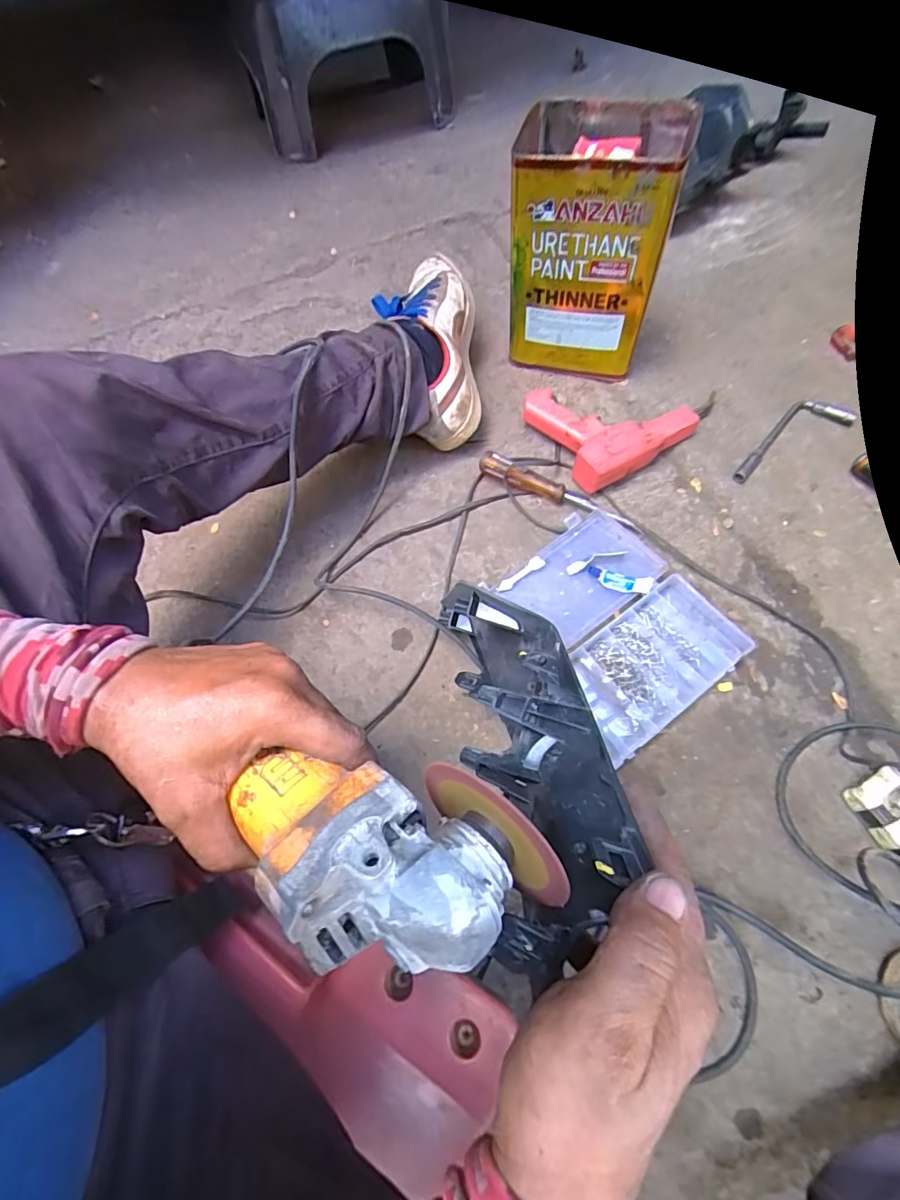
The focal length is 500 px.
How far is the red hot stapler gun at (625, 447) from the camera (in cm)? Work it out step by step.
Opposite edges: (523, 408), (697, 428)
Actual span across the line of sight ≈ 21.9 cm
Span in the image = √((697 - 523)² + (428 - 408)²) = 175 px
Depth = focal length × actual span / span in the image = 500 × 21.9 / 175 = 62.6 cm
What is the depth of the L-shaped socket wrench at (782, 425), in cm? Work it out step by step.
Opposite edges: (732, 480), (857, 415)
Actual span across the line of sight ≈ 17.2 cm
Span in the image = √((857 - 732)² + (480 - 415)²) = 141 px
Depth = focal length × actual span / span in the image = 500 × 17.2 / 141 = 61.0 cm
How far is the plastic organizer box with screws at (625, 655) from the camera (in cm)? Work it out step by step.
Opposite edges: (545, 546), (687, 710)
Actual span across the line of sight ≈ 22.7 cm
Span in the image = √((687 - 545)² + (710 - 546)²) = 217 px
Depth = focal length × actual span / span in the image = 500 × 22.7 / 217 = 52.3 cm
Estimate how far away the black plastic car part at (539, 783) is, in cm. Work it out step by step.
Opposite edges: (466, 583), (536, 998)
Actual span across the line of sight ≈ 26.2 cm
Span in the image = √((536 - 466)² + (998 - 583)²) = 421 px
Depth = focal length × actual span / span in the image = 500 × 26.2 / 421 = 31.1 cm
